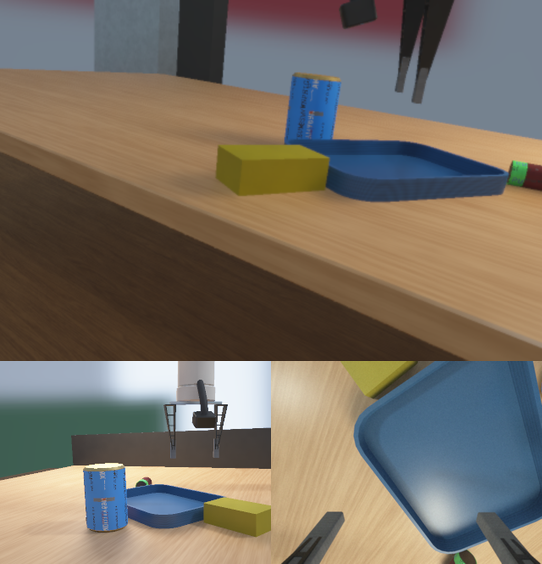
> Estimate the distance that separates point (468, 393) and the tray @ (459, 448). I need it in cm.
6.3 cm.
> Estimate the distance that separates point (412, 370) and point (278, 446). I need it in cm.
19.0 cm.
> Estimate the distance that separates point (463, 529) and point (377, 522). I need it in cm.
14.5 cm.
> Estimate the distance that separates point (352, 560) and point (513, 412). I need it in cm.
34.8 cm.
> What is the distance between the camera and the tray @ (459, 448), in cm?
17.2 cm.
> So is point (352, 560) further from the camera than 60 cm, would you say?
No.
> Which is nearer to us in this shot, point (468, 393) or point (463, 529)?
Point (468, 393).
